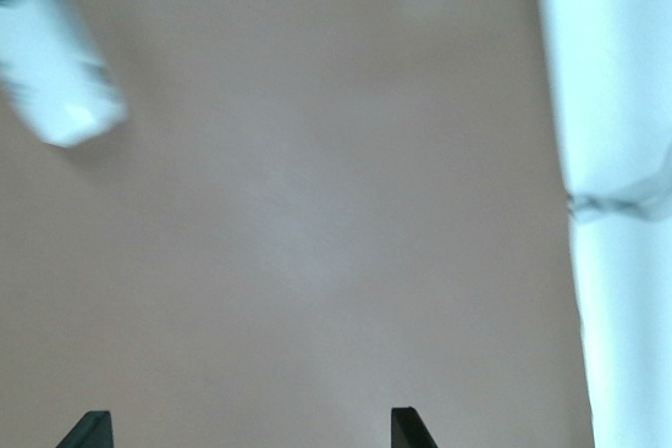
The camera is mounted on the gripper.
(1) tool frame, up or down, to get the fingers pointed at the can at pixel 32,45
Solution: up
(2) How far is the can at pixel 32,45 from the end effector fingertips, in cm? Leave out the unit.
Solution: 33.2
